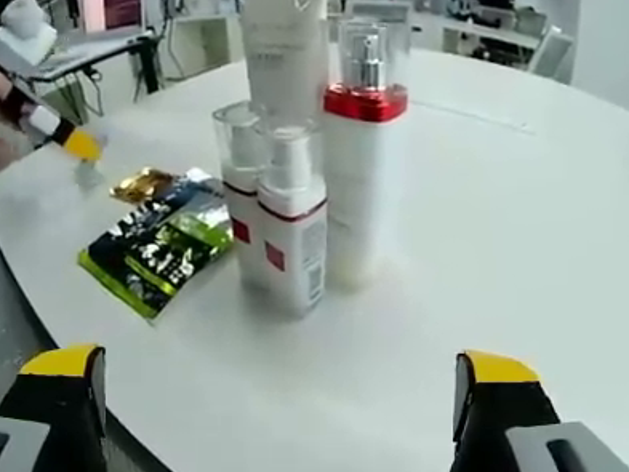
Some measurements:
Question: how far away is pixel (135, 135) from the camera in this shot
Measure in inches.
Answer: 17.7

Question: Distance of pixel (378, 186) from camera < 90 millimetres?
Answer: nope

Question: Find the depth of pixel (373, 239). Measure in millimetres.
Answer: 199

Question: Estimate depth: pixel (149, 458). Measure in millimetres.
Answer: 139

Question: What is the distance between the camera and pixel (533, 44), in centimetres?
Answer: 185.9

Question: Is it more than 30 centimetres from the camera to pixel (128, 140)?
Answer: yep

